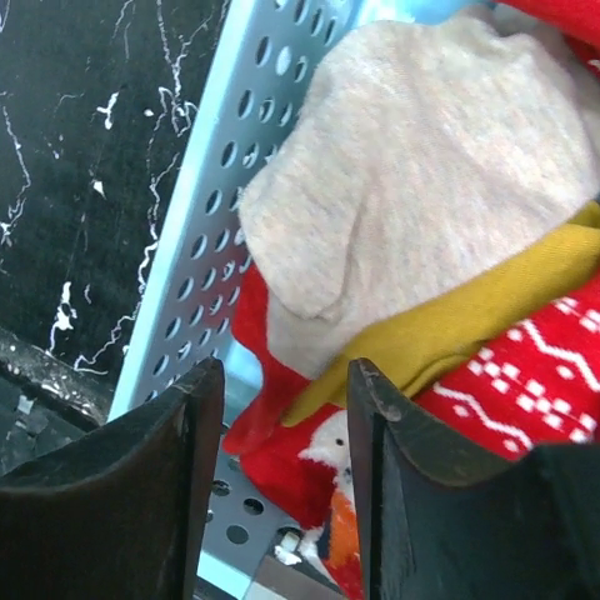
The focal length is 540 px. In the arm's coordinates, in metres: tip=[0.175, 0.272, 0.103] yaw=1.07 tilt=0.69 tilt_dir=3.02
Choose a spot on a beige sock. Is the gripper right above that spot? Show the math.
Beige sock: pixel (436, 163)
Going straight down, the gripper lands at: (317, 332)
Offset right in the image ~ 0.036 m
Offset up in the image ~ 0.056 m
Image right, in the arm's axes = (cos(yaw), sin(yaw)) = (cos(1.07), sin(1.07)) = (0.480, 0.877)
Image up, in the arm's axes = (-sin(yaw), cos(yaw)) = (-0.877, 0.480)
Move = offset right * image right + offset up * image up = 0.036 * (0.480, 0.877) + 0.056 * (-0.877, 0.480) = (-0.032, 0.058) m
New position = tip + move = (0.175, 0.272) + (-0.032, 0.058) = (0.143, 0.330) m
Distance to move = sqrt((-0.032)**2 + 0.058**2) = 0.066 m
Lined up (within 0.02 m)? 0.066 >= 0.02, so no
